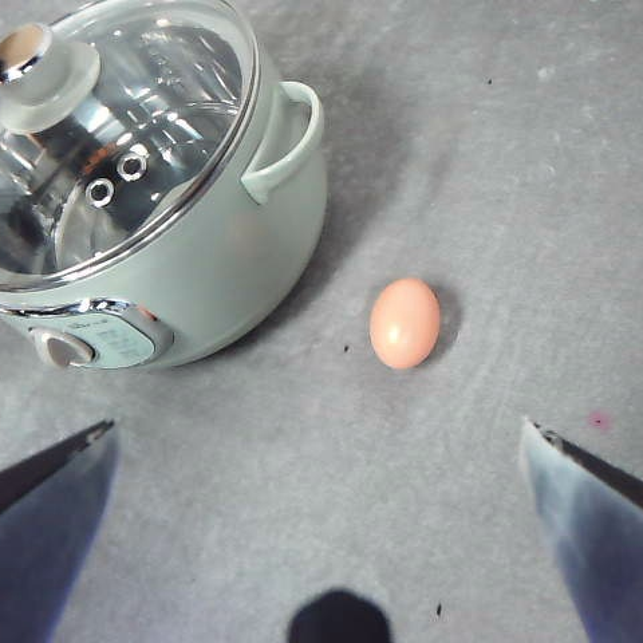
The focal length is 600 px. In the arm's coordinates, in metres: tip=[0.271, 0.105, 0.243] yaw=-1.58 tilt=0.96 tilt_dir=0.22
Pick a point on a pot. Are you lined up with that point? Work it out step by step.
Pot: at (216, 268)
Where the gripper would land, going straight down: (459, 584)
Offset right in the picture ≈ -0.111 m
Offset up in the picture ≈ 0.159 m
Picture right, in the arm's axes = (cos(yaw), sin(yaw)) = (cos(-1.58), sin(-1.58)) = (-0.009, -1.000)
Picture up, in the arm's axes = (-sin(yaw), cos(yaw)) = (1.000, -0.009)
Move = offset right × picture right + offset up × picture up = -0.111 × (-0.009, -1.000) + 0.159 × (1.000, -0.009) = (0.160, 0.110) m
Target = tip + move = (0.271, 0.105) + (0.160, 0.110) = (0.431, 0.215) m
Length of the move = √(0.160² + 0.110²) = 0.194 m
Lined up (within 0.02 m)? 0.194 ≥ 0.02, so no
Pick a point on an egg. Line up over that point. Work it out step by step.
Egg: at (405, 323)
Where the gripper would land, going straight down: (459, 584)
Offset right in the picture ≈ -0.012 m
Offset up in the picture ≈ 0.135 m
Picture right, in the arm's axes = (cos(yaw), sin(yaw)) = (cos(-1.58), sin(-1.58)) = (-0.009, -1.000)
Picture up, in the arm's axes = (-sin(yaw), cos(yaw)) = (1.000, -0.009)
Move = offset right × picture right + offset up × picture up = -0.012 × (-0.009, -1.000) + 0.135 × (1.000, -0.009) = (0.135, 0.011) m
Target = tip + move = (0.271, 0.105) + (0.135, 0.011) = (0.406, 0.116) m
Length of the move = √(0.135² + 0.011²) = 0.135 m
Lined up already (within 0.02 m)? 0.135 ≥ 0.02, so no
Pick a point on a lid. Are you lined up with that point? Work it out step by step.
Lid: at (95, 149)
Where the gripper would land, going straight down: (459, 584)
Offset right in the picture ≈ -0.226 m
Offset up in the picture ≈ 0.291 m
Picture right, in the arm's axes = (cos(yaw), sin(yaw)) = (cos(-1.58), sin(-1.58)) = (-0.009, -1.000)
Picture up, in the arm's axes = (-sin(yaw), cos(yaw)) = (1.000, -0.009)
Move = offset right × picture right + offset up × picture up = -0.226 × (-0.009, -1.000) + 0.291 × (1.000, -0.009) = (0.293, 0.223) m
Target = tip + move = (0.271, 0.105) + (0.293, 0.223) = (0.564, 0.328) m
Length of the move = √(0.293² + 0.223²) = 0.368 m
Lined up (within 0.02 m)? 0.368 ≥ 0.02, so no
